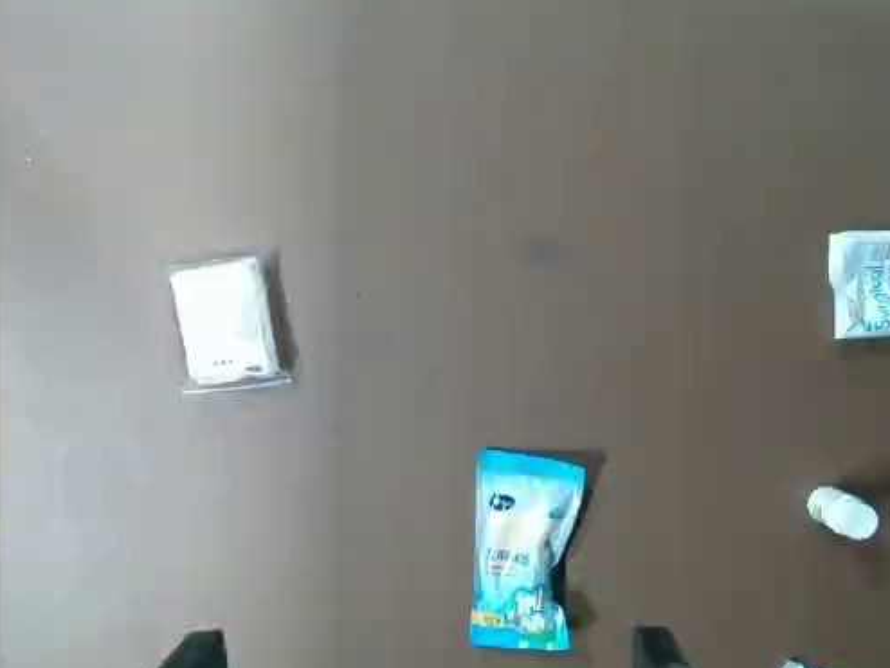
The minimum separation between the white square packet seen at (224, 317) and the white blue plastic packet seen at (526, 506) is 175mm.
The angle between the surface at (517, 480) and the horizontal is 11°.
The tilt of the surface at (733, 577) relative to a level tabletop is 0°.
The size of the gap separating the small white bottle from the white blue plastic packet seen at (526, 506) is 197mm.
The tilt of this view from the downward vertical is 3°.
